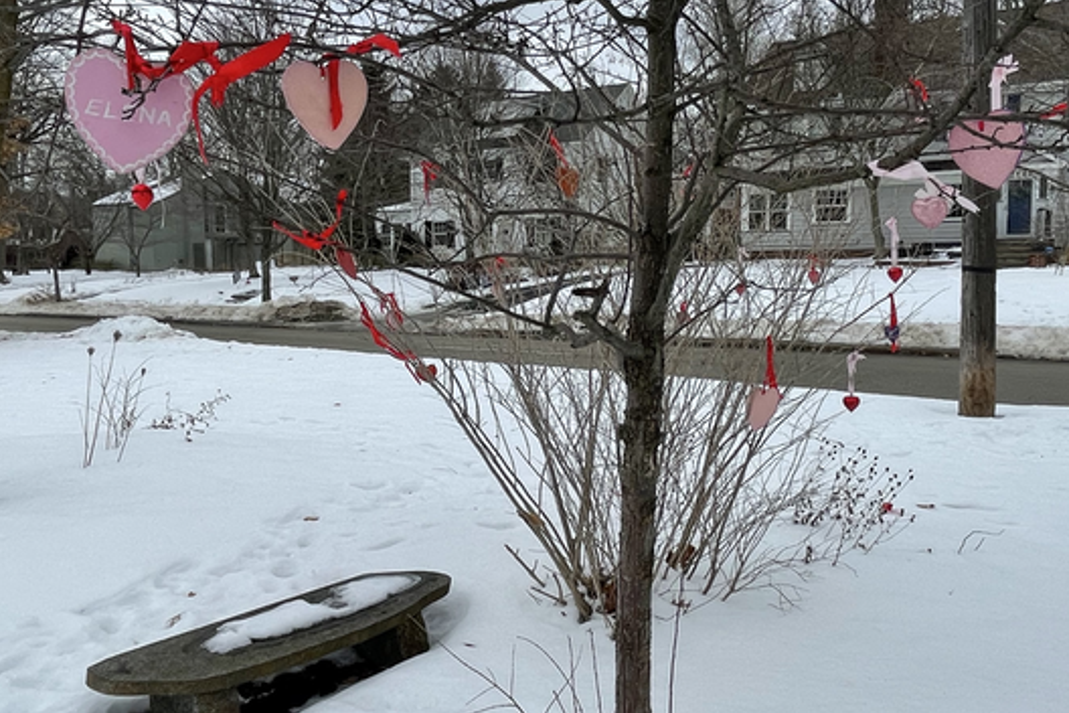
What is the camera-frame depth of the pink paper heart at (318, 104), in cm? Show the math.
Opposite edges: (329, 61), (329, 150)
Physical span across the line of sight: about 19.8 cm
Span in pixels = 150 - 61 = 89 px
Focal length: about 920 px
Depth = focal length * physical span / span in pixels = 920 * 19.8 / 89 = 204.7 cm
